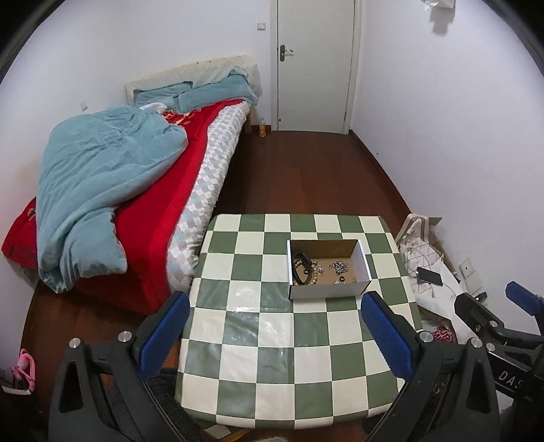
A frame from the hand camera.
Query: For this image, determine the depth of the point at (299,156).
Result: ~5.9 feet
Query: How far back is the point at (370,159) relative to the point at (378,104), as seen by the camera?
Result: ~1.1 feet
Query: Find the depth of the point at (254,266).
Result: ~1.7 feet
